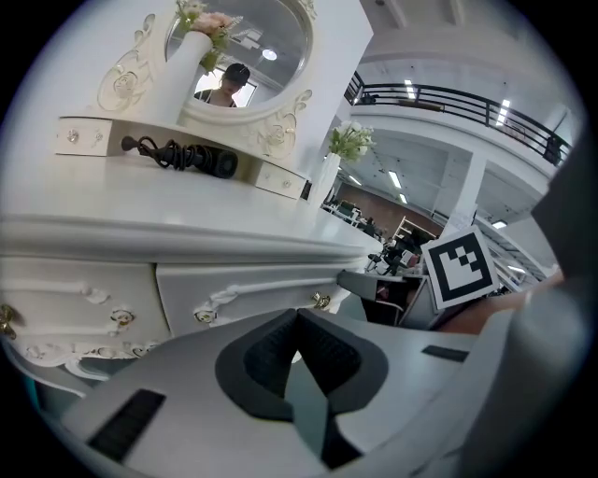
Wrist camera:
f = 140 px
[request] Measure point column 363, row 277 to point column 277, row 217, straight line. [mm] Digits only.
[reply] 141
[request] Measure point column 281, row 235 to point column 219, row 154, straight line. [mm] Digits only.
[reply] 280
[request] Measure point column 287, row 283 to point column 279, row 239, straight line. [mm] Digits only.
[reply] 57
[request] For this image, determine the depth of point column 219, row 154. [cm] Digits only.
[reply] 27.1
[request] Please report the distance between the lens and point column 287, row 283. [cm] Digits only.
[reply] 15.7
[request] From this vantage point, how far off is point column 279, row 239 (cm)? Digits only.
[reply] 13.4
